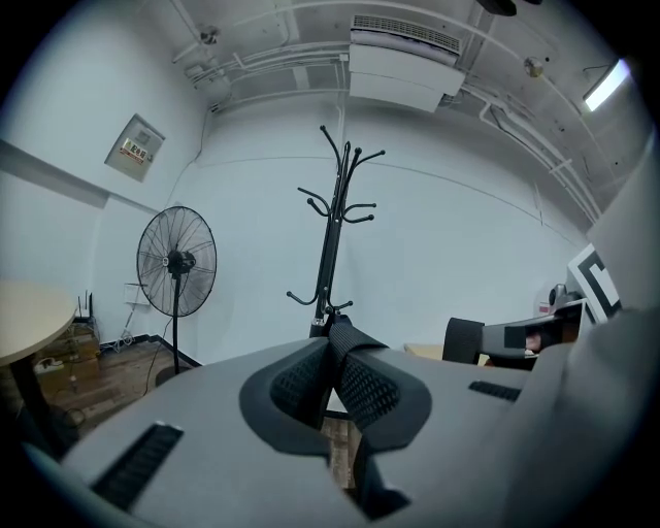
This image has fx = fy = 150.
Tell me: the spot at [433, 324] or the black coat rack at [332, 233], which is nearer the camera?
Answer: The black coat rack at [332, 233]
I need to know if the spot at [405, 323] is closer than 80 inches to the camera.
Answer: Yep
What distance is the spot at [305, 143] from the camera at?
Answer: ~52.4 inches
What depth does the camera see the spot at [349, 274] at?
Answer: ~45.1 inches
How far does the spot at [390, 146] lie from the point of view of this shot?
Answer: ~49.8 inches
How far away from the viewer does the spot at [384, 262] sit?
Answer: ~45.0 inches
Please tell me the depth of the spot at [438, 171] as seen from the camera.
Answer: ~47.6 inches
